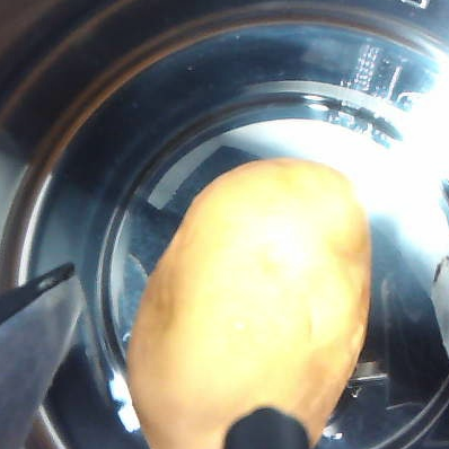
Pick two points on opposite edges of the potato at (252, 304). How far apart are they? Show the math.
Actual span ≈ 5.7 cm
Edges: (140, 304), (369, 304)
Apparent span = 369 - 140 = 229 px
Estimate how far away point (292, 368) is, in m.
0.109
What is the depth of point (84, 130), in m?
0.172
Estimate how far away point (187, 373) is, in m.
0.110
